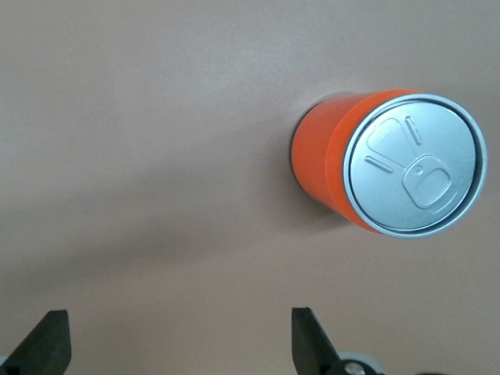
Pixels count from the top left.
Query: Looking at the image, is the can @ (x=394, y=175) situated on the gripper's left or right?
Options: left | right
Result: right
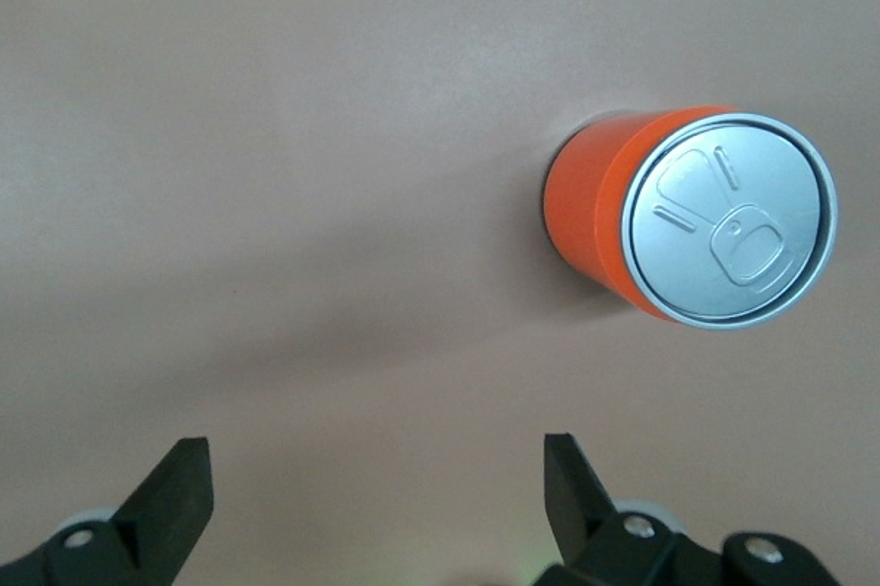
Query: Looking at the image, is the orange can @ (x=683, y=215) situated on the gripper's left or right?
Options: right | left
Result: right
